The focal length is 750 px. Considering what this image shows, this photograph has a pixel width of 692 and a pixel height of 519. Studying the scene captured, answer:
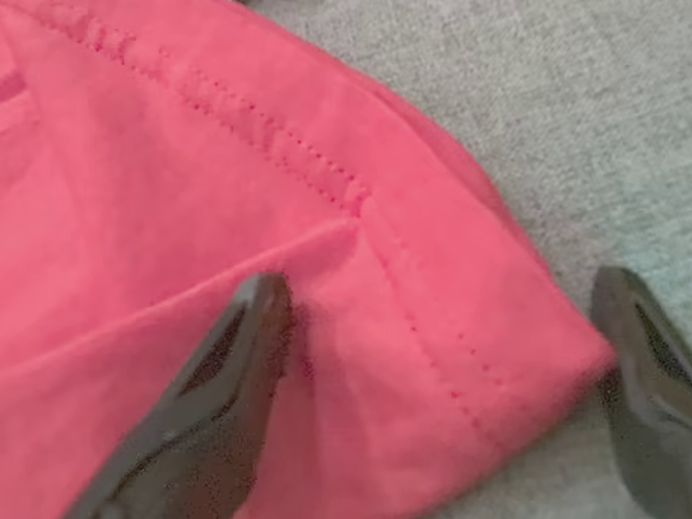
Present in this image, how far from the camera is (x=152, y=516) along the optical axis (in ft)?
0.244

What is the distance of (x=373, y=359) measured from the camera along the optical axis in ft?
0.323

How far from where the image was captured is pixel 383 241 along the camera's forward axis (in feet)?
0.350

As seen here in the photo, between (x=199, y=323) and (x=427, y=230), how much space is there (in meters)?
0.035

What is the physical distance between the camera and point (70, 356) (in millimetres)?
111

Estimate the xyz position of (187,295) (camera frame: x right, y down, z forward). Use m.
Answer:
(-0.023, 0.005, 0.111)

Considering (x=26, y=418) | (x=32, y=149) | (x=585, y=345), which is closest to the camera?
(x=585, y=345)

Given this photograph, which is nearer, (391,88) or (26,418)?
(26,418)

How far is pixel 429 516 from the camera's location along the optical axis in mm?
91

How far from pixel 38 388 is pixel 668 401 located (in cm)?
8.4

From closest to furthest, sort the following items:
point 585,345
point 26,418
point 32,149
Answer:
point 585,345
point 26,418
point 32,149

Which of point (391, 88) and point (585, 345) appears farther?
point (391, 88)

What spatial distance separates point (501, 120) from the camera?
0.118 m

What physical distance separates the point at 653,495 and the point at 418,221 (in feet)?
0.153

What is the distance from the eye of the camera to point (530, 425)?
3.46 inches

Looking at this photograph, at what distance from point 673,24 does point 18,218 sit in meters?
0.123

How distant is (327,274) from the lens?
0.111m

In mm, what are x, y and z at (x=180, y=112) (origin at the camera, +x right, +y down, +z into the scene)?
(-29, -26, 134)

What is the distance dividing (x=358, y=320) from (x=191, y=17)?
0.070 m

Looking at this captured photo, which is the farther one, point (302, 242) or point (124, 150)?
point (124, 150)

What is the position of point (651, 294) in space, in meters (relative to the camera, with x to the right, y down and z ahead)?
(0.038, 0.004, 0.091)

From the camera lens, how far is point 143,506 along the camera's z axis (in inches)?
2.96

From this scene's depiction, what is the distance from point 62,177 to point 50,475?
2.51 inches
